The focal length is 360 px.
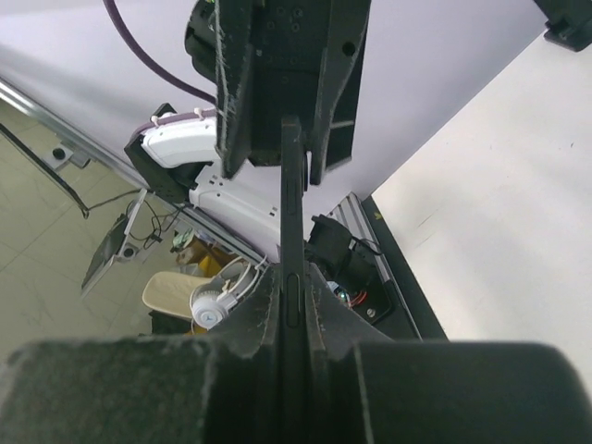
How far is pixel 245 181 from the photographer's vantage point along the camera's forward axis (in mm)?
858

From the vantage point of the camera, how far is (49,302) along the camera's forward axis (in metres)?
2.163

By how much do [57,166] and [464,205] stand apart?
802mm

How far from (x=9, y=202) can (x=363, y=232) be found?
2.676 meters

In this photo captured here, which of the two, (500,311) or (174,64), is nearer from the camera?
(500,311)

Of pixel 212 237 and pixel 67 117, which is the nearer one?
pixel 67 117

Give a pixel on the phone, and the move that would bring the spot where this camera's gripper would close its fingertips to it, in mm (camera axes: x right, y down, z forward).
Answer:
[293, 185], offset (0, -33, -10)

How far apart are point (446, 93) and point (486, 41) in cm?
12.1

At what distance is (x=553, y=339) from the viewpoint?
350mm

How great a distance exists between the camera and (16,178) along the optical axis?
2558mm

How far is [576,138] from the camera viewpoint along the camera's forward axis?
1.533 feet

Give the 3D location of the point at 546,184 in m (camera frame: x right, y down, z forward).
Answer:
(0.322, -0.054, 0.462)

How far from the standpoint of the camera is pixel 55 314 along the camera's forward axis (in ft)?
7.022

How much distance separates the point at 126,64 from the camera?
719mm

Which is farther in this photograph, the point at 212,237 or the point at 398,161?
the point at 212,237

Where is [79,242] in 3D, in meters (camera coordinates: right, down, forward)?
(-1.555, 0.115, 2.552)

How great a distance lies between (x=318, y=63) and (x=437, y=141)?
0.593 meters

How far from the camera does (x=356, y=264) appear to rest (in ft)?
1.955
